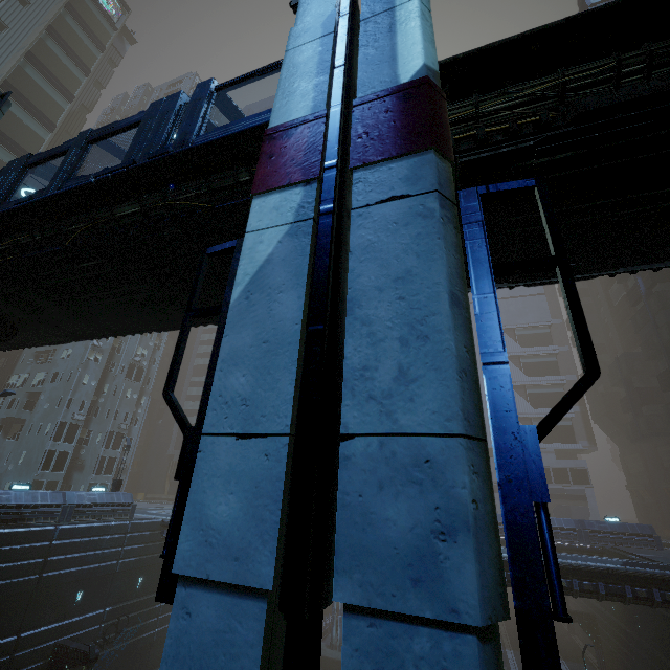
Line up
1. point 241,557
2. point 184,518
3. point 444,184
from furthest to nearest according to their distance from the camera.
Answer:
point 444,184 > point 184,518 > point 241,557

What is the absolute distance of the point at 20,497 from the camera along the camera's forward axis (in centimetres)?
2242

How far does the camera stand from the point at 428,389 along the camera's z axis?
2.16m

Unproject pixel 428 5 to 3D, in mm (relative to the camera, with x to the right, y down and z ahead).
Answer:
(1239, -4354, 4430)

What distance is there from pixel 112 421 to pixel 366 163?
49846mm

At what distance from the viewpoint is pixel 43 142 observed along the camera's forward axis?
133ft

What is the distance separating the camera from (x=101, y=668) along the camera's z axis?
2564 cm

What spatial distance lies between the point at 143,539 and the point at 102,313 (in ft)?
92.3

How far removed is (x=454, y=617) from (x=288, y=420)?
1423mm

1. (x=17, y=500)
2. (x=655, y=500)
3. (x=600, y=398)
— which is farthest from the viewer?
(x=600, y=398)

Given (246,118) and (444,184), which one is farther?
(246,118)

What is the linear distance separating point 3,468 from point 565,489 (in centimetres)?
7790

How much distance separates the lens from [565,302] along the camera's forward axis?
97.3 inches

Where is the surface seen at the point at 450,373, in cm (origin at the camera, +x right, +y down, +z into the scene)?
(74, 25, 216)

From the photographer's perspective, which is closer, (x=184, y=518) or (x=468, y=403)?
(x=468, y=403)

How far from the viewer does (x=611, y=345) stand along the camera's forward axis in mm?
60156

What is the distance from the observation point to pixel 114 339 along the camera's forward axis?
149 feet

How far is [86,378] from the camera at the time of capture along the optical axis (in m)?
40.2

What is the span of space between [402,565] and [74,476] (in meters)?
50.9

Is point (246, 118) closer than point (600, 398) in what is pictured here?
Yes

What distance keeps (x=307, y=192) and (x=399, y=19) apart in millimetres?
2846

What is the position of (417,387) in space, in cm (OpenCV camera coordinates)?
(54, 35, 219)

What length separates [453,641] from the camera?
5.43 feet
